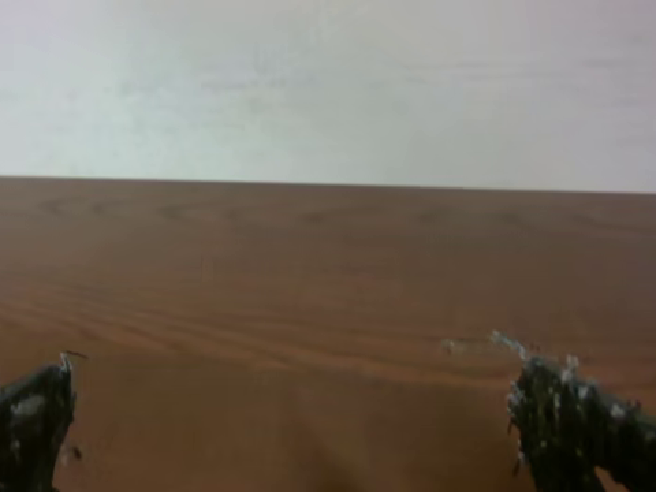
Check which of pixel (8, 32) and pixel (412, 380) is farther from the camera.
pixel (8, 32)
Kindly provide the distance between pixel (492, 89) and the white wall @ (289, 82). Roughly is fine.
about 246mm
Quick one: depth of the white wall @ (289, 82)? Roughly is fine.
about 570mm
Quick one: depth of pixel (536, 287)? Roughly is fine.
about 399mm
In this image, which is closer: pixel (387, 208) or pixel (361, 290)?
pixel (361, 290)
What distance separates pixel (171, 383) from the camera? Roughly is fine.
about 314mm
